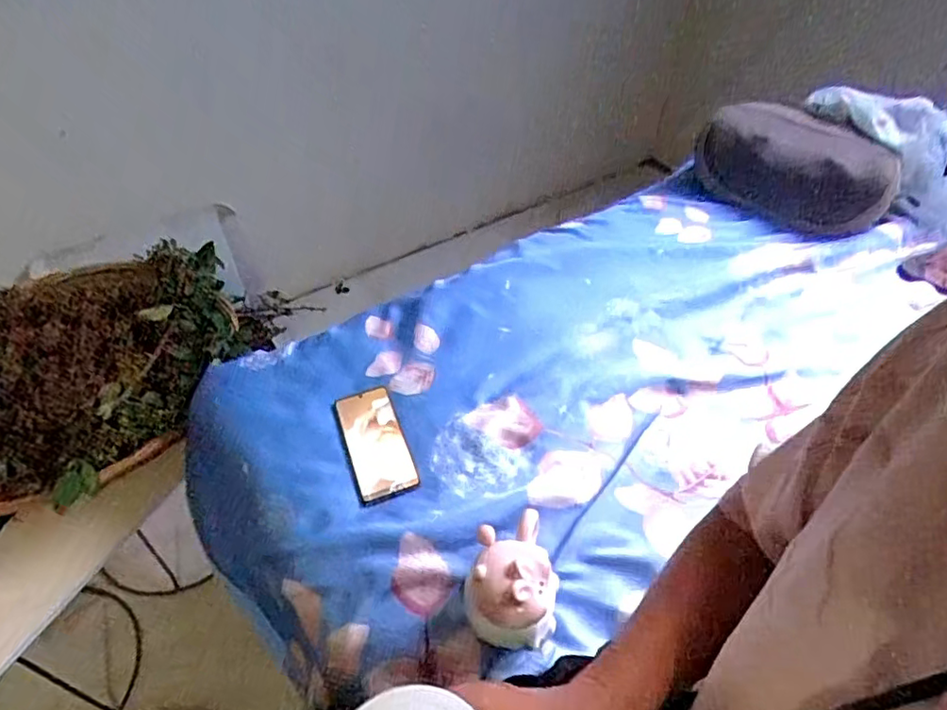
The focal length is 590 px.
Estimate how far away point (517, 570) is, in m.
0.572
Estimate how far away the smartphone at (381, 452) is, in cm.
76.6
